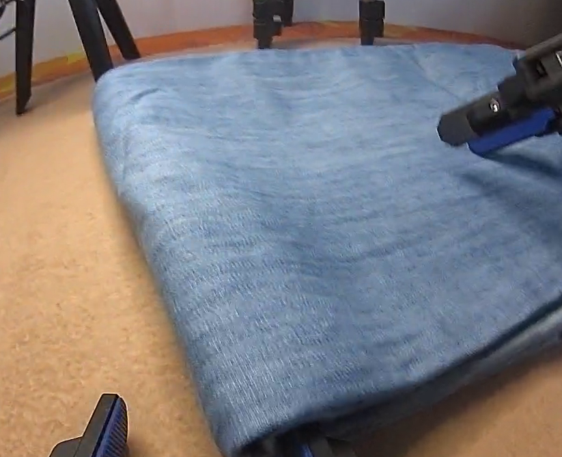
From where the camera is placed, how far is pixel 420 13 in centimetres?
55.0

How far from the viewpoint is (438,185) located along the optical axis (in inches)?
7.76

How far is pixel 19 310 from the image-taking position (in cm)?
15.7

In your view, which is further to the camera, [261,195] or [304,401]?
[261,195]

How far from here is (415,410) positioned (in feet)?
0.414

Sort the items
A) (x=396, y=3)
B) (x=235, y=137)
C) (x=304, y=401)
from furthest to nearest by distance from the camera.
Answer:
(x=396, y=3) → (x=235, y=137) → (x=304, y=401)

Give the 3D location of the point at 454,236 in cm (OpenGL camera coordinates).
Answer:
(7.6, -0.1, -17.2)

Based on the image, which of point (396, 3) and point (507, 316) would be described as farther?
point (396, 3)

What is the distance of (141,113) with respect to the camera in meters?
0.207

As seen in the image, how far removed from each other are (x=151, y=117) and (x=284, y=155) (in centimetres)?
7.1

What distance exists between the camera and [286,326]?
114mm

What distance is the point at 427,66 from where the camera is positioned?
1.093 ft

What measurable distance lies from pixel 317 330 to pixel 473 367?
0.211ft

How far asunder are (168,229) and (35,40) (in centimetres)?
38.1

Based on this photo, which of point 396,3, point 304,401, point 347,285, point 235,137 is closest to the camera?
point 304,401

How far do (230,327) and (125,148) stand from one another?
0.119 meters

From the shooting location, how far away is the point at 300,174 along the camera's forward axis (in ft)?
0.628

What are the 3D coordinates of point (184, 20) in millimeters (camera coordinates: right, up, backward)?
(-98, 240, -428)

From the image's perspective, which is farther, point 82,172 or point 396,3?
point 396,3

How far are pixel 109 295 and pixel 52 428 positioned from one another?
63 millimetres

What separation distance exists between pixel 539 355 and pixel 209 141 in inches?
7.11

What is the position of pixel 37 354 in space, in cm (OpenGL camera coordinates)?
(-9.8, -4.9, -14.2)

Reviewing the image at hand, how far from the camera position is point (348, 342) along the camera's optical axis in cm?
11.6
